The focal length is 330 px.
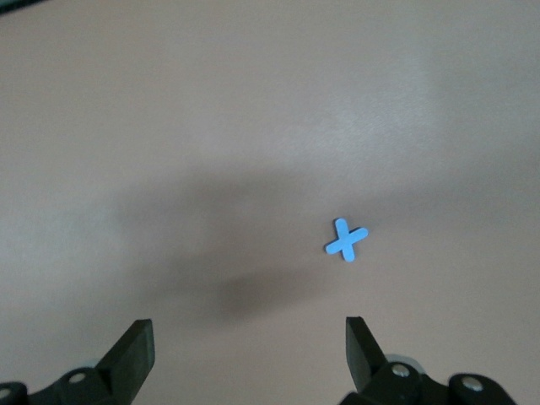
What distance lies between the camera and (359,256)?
285mm

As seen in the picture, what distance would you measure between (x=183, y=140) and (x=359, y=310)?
21.3cm

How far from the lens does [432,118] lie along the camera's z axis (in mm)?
270

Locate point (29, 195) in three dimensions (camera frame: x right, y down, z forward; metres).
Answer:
(-0.210, -0.007, 0.281)

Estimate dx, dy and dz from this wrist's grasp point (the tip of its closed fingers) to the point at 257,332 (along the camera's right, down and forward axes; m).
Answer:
(-0.002, 0.057, 0.130)

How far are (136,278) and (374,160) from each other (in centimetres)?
23.1

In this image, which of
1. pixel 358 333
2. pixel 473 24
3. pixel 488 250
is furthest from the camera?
pixel 488 250

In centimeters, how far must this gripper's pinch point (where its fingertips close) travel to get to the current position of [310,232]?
13.2

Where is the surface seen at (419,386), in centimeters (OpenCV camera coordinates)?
(4.5, 5.5, 9.8)

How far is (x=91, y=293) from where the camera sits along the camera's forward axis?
0.291 m

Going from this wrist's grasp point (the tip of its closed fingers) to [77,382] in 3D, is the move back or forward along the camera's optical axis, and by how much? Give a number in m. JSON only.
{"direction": "back", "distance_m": 0.064}

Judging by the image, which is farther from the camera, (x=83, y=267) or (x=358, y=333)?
(x=83, y=267)

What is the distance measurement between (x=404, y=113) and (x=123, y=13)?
244 mm

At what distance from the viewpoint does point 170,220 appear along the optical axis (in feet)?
0.928

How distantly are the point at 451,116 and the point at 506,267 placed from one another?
0.141m

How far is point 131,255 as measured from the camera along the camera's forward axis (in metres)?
0.286

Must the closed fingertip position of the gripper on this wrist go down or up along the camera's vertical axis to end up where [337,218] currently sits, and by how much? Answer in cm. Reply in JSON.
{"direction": "up", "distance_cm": 4.7}

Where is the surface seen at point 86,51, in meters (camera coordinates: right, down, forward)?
(-0.153, -0.126, 0.267)

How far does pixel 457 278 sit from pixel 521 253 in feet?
0.193

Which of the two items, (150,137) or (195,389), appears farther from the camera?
(195,389)

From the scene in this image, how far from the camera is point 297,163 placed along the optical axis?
0.276 m

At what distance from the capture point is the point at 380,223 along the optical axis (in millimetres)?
281

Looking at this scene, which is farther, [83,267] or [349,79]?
[83,267]

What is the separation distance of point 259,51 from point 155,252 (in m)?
0.192

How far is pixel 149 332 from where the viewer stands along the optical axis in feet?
0.476

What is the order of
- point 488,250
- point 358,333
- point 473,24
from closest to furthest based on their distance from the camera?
point 358,333
point 473,24
point 488,250

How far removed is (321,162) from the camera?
276 millimetres
